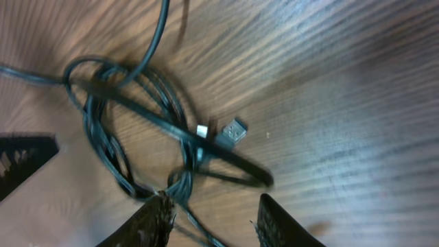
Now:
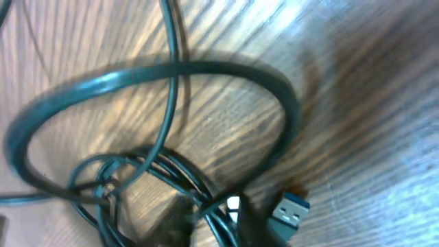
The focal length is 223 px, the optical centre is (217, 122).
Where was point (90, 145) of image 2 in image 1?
[63, 47]
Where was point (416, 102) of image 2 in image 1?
[261, 64]
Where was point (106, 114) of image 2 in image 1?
[80, 25]
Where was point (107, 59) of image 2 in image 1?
out of view
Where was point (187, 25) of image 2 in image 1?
out of view
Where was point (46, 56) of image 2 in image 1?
out of view
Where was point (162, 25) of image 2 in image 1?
out of view
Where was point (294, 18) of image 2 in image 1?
out of view
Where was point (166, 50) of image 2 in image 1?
out of view
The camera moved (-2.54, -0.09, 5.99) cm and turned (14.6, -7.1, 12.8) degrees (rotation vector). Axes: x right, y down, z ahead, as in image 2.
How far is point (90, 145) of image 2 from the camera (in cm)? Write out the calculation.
In image 1: (63, 47)
Lens distortion: small
Corrected for the turn = (63, 47) rotated by (-14.6, 7.1, -12.8) degrees = (99, 138)
Shift in x = 99 - 90 = 9 px, too small to triangulate
Depth ≈ 17.0 cm
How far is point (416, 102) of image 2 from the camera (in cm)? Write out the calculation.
In image 1: (261, 64)
Lens distortion: small
Corrected for the turn = (261, 64) rotated by (-14.6, 7.1, -12.8) degrees = (280, 110)
Shift in x = 280 - 416 = -136 px
Pixels from centre = 280 - 217 = 63 px
Depth = (focal length · move right - pixels from centre · move ahead) / shift = (223 · (-2.54) - 63 · 5.99) / (-136) = (-566.42 - 377.37) / (-136) = -943.79 / (-136) = 6.9 cm
